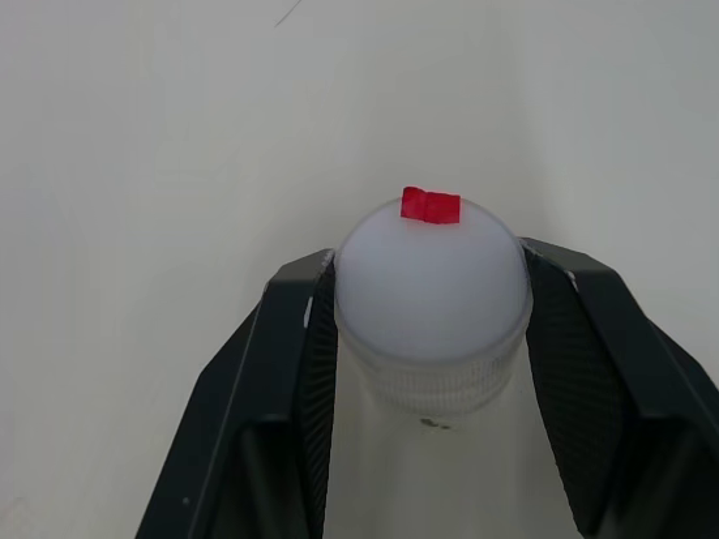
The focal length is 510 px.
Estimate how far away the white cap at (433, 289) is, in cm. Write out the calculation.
Real size ≈ 2.4 cm
Edges: (433, 223), (433, 363)
Size in pixels = 363 − 223 = 140 px
Distance = focal length × real size ÷ size in pixels = 510 × 2.4 ÷ 140 = 8.7 cm
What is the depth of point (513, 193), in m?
0.141
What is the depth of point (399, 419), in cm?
10.2
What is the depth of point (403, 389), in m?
0.083
